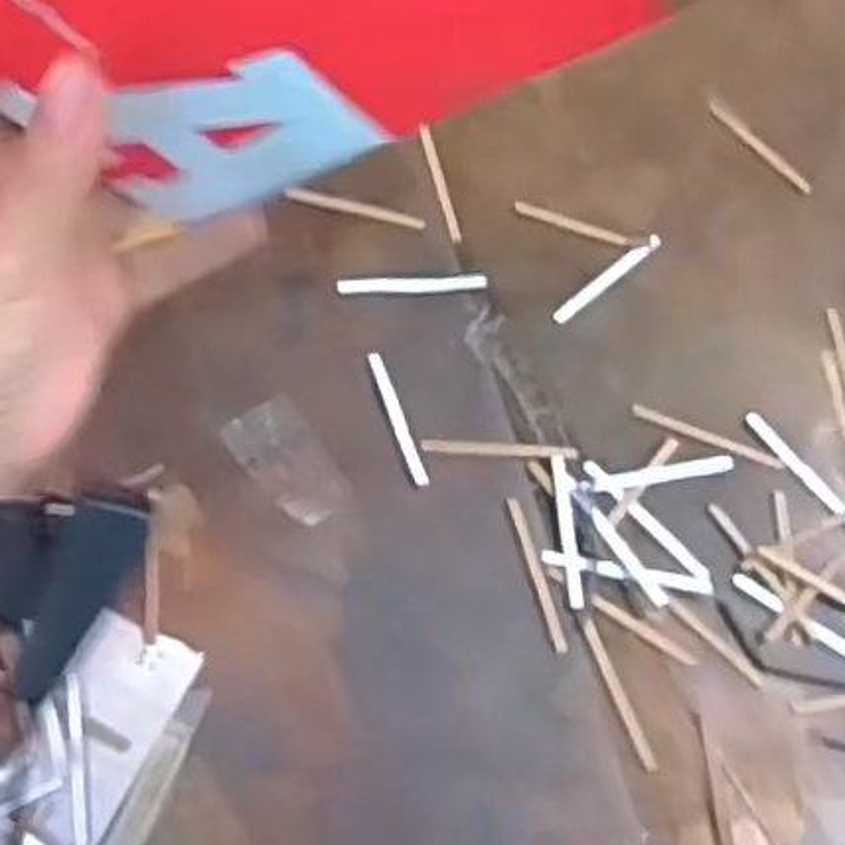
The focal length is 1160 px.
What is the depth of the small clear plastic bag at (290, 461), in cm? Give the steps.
Opposite edges: (245, 410), (329, 522)
Actual size ~ 8.6 cm
Apparent size = sqrt((329 - 245)**2 + (522 - 410)**2) = 140 px
Depth = focal length * actual size / apparent size = 1160 * 8.6 / 140 = 71.3 cm
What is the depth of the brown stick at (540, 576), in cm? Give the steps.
Opposite edges: (513, 498), (565, 654)
Actual size ~ 9.7 cm
Apparent size = sqrt((565 - 513)**2 + (654 - 498)**2) = 164 px
Depth = focal length * actual size / apparent size = 1160 * 9.7 / 164 = 68.6 cm
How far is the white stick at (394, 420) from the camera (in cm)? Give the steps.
Opposite edges: (370, 352), (424, 488)
Actual size ~ 9.1 cm
Apparent size = sqrt((424 - 370)**2 + (488 - 352)**2) = 146 px
Depth = focal length * actual size / apparent size = 1160 * 9.1 / 146 = 72.3 cm
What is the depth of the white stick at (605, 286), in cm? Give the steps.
Opposite edges: (555, 324), (658, 240)
Actual size ~ 8.7 cm
Apparent size = sqrt((658 - 555)**2 + (324 - 240)**2) = 133 px
Depth = focal length * actual size / apparent size = 1160 * 8.7 / 133 = 75.9 cm
